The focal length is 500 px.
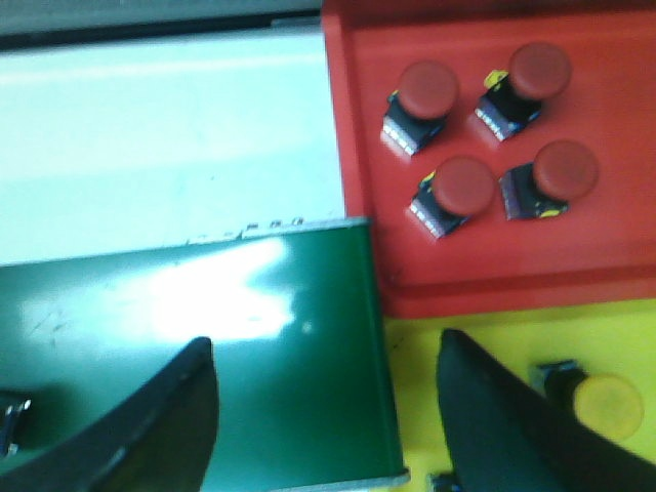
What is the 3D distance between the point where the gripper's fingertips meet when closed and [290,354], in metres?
0.181

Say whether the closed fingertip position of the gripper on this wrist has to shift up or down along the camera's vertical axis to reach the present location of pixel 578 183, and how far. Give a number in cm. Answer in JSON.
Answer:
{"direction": "up", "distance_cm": 6.1}

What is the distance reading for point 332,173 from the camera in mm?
376

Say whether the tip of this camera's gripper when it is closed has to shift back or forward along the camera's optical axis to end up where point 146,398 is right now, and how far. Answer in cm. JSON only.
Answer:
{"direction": "back", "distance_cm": 3.1}

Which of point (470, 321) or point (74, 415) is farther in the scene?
point (470, 321)

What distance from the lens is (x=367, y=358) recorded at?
0.292 m

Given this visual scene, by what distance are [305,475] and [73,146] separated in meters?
0.283

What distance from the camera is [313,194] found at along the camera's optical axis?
0.373 metres

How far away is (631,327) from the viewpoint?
0.358 m

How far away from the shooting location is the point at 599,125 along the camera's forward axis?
0.382 metres

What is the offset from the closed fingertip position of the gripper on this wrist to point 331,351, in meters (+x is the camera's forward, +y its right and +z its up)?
(0.176, 0.001, -0.036)

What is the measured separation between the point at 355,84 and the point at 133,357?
24.3 centimetres

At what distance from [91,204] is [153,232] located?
1.96 inches

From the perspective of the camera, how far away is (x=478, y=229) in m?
0.368

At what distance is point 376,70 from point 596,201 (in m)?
0.189

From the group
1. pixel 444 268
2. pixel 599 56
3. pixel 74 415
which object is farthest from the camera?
pixel 599 56

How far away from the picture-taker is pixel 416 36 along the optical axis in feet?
1.292

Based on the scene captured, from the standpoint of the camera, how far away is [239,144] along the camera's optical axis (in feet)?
1.249

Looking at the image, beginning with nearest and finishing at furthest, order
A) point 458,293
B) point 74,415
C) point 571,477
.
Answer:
1. point 571,477
2. point 74,415
3. point 458,293

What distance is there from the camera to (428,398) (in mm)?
352

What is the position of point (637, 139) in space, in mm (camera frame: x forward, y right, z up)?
(381, 233, 70)

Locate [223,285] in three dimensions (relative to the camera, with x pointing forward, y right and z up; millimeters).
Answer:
(296, -59, -30)

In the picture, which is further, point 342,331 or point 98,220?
point 98,220

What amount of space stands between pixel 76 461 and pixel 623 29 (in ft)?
1.521

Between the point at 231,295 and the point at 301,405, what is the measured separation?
75 mm

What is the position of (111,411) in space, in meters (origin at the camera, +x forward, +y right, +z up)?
(0.080, -0.034, -0.028)

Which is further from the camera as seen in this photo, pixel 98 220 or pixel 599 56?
pixel 599 56
